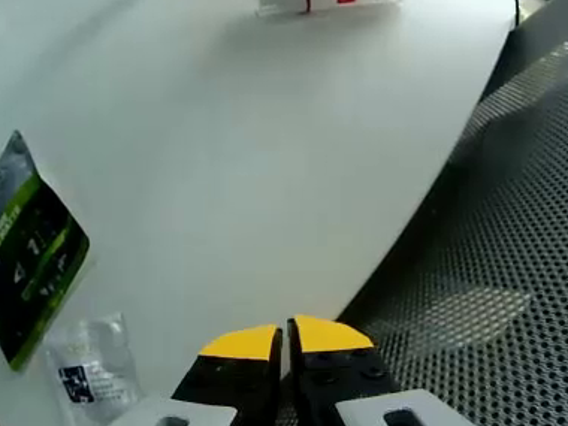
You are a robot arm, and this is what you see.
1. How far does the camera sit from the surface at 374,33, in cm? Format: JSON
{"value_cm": 19.1}
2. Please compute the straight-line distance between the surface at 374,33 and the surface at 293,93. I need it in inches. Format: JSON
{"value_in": 3.2}
